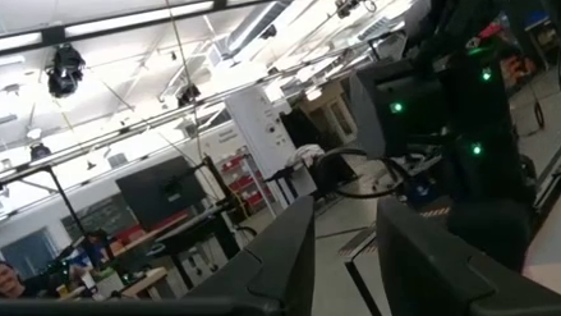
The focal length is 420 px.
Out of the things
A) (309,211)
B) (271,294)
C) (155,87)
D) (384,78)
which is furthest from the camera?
(155,87)

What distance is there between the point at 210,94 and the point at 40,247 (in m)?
2.420

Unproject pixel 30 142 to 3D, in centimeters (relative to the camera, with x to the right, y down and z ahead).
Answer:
(-262.8, -16.6, 451.1)

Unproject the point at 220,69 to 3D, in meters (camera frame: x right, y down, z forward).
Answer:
(-0.684, -1.018, 4.788)

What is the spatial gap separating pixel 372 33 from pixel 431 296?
15.782 ft

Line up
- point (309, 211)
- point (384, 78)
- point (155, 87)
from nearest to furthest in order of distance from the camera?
point (309, 211)
point (384, 78)
point (155, 87)

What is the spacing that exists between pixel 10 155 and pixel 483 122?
16.650 feet

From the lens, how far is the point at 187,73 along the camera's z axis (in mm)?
4795

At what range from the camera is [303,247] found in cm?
7.9

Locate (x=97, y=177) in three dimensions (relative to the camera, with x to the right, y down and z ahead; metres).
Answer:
(-2.039, 0.210, 4.784)

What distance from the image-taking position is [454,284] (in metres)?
0.062

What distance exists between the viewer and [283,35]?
476.8 centimetres

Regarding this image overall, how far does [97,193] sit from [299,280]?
5.071 metres

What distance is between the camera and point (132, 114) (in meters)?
4.899

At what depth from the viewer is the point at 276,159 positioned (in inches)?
192.10

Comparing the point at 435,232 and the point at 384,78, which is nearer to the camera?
the point at 435,232

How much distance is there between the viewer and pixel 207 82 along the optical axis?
15.899 ft

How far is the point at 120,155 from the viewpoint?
4.859 meters

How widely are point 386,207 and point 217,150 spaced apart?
4954 mm

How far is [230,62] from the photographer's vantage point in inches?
188.12
